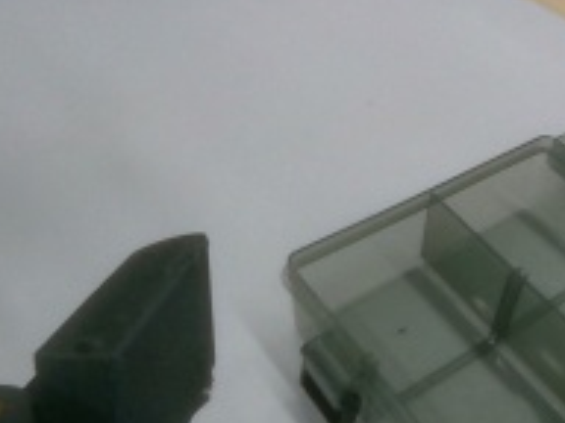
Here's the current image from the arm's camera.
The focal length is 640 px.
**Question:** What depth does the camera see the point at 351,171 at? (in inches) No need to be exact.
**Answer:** Around 12 inches.

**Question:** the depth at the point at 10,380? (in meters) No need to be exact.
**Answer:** About 0.24 meters.

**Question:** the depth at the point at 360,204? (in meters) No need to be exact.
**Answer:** Around 0.29 meters.

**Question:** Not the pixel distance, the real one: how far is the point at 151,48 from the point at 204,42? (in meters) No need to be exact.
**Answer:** About 0.03 meters, straight-line.

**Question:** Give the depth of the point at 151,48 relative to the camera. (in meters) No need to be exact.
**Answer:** Somewhere near 0.40 meters.

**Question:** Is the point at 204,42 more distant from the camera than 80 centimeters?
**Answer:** No.

